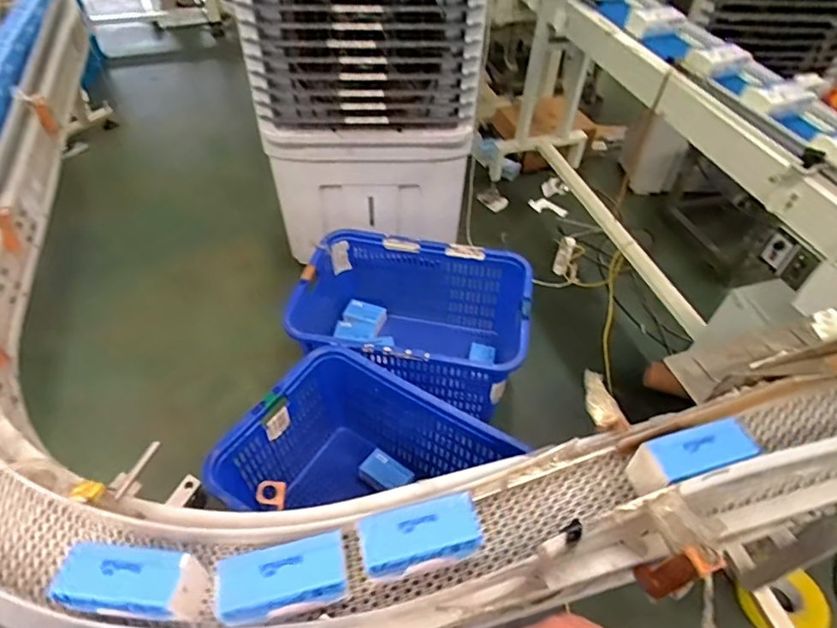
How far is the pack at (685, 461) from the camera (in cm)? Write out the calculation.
Edge pixels: (626, 475), (748, 434)
Real size ≈ 17.5 cm
Size in pixels = √((748 - 626)² + (475 - 434)²) = 129 px
Focal length ≈ 520 px
Distance = focal length × real size / size in pixels = 520 × 17.5 / 129 = 70.5 cm
